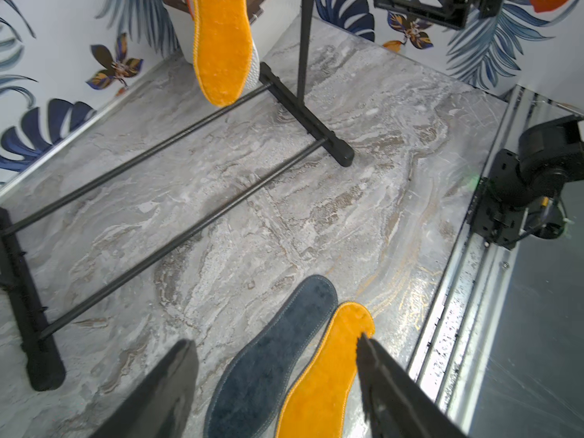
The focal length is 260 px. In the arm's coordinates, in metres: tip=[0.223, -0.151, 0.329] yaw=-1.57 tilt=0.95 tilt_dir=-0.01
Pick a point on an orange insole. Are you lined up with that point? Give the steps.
Orange insole: pixel (311, 420)
Where the gripper would land, going straight down: (275, 353)
Gap right in the picture ≈ 0.047 m
Gap up in the picture ≈ -0.072 m
Picture right, in the arm's axes = (cos(yaw), sin(yaw)) = (cos(-1.57), sin(-1.57)) = (0.001, -1.000)
Picture up, in the arm's axes = (-sin(yaw), cos(yaw)) = (1.000, 0.001)
Move = gap right × picture right + gap up × picture up = 0.047 × (0.001, -1.000) + (-0.072) × (1.000, 0.001) = (-0.072, -0.047) m
Target = tip + move = (0.223, -0.151) + (-0.072, -0.047) = (0.151, -0.198) m
Distance to move = √((-0.072)² + (-0.047)²) = 0.086 m
Lined up (within 0.02 m)? 0.086 ≥ 0.02, so no
